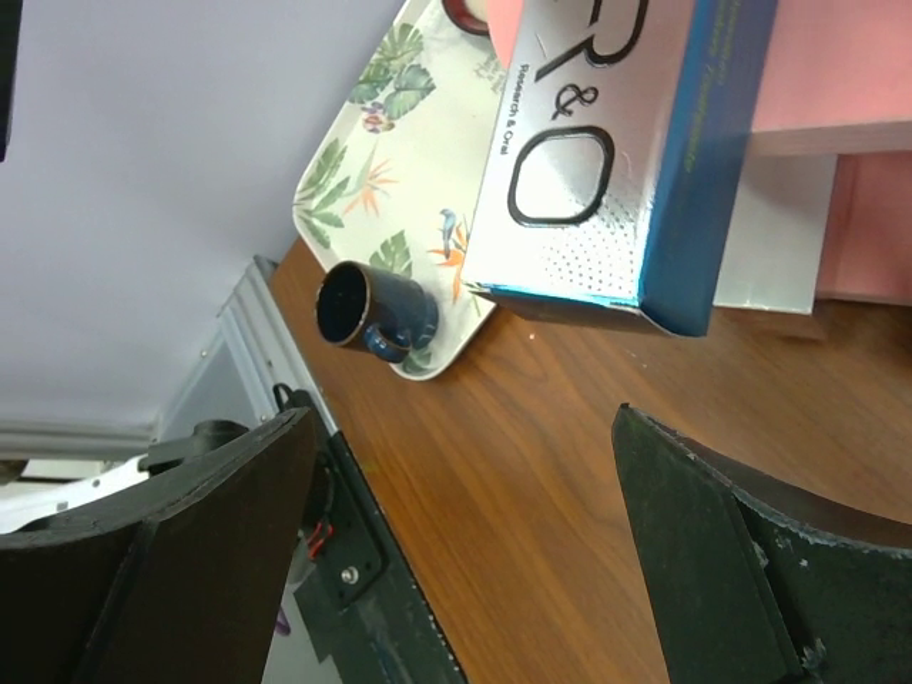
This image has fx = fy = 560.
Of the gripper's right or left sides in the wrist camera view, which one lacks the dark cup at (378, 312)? Right
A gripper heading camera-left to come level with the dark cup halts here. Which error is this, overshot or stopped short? Stopped short
